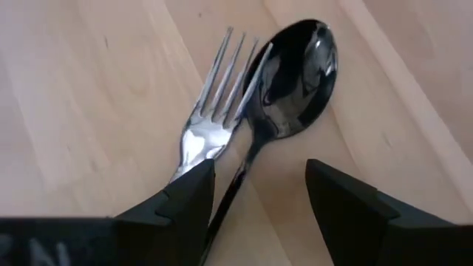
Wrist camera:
Query: What distance separates the dark spoon at (295, 67) from the camera, in inches? Tell me briefly.
Result: The dark spoon at (295, 67) has a depth from the camera of 4.2 in.
Query: What distance separates the fork at (212, 104) from the camera, in inches? Tell me briefly.
Result: The fork at (212, 104) has a depth from the camera of 4.5 in.
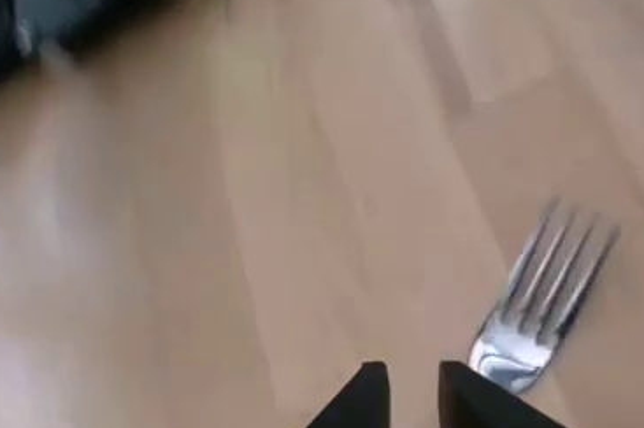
Query: What distance separates the tines at (544, 299) from the camera, in inches? Tell me briefly.
Result: The tines at (544, 299) has a depth from the camera of 7.2 in.
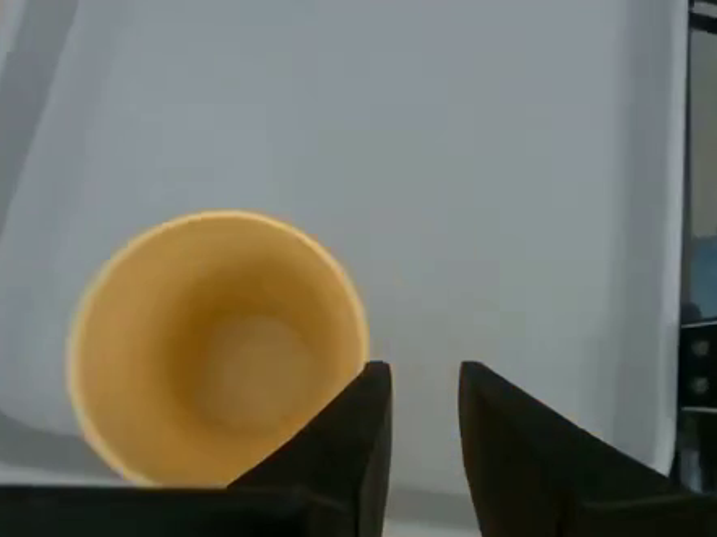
Query: What distance separates the yellow-orange cup at (216, 347) from the camera, in inches? Tell me briefly.
Result: The yellow-orange cup at (216, 347) has a depth from the camera of 9.0 in.
